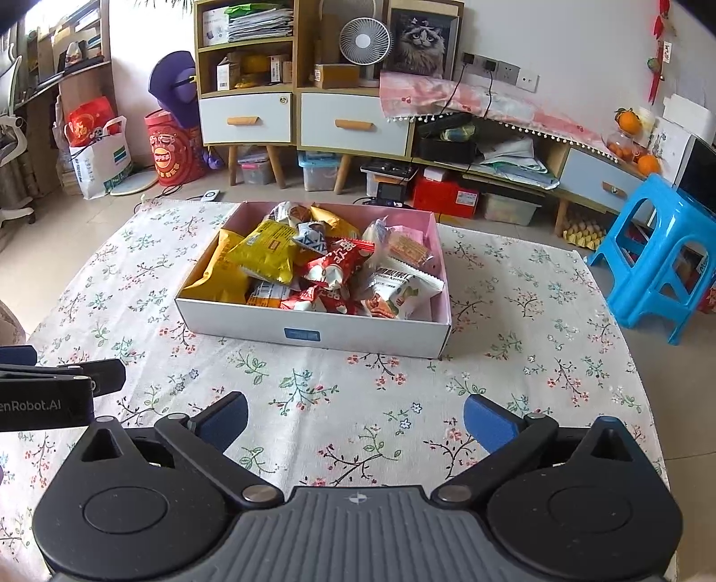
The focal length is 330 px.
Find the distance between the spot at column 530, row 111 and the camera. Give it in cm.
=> It's 83.3 cm away.
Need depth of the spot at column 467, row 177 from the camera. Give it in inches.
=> Looks like 39.5 in.
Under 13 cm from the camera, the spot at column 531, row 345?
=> No
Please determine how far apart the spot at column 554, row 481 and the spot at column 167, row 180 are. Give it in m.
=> About 1.570 m, straight-line.
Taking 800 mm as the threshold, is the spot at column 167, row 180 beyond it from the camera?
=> Yes
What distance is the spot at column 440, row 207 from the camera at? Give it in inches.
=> Roughly 43.2 in.
